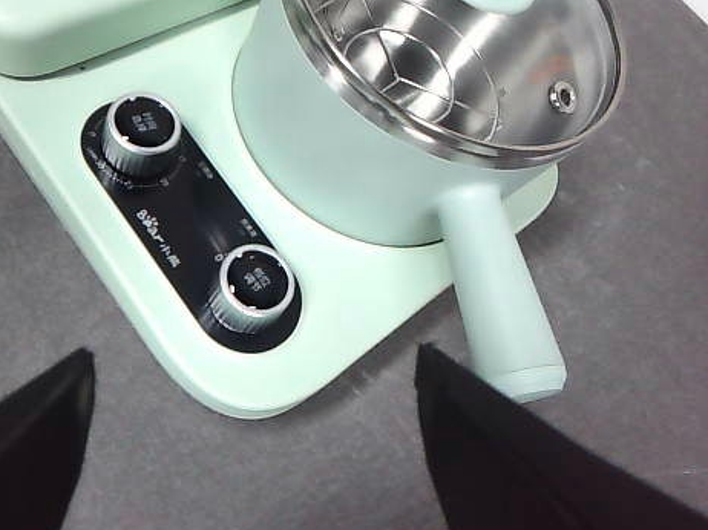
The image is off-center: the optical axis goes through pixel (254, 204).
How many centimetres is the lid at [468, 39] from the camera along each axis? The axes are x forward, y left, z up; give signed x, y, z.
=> (33.3, -10.3, 8.0)
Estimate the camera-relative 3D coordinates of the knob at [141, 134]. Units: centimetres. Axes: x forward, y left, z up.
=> (30.1, 4.9, 3.1)
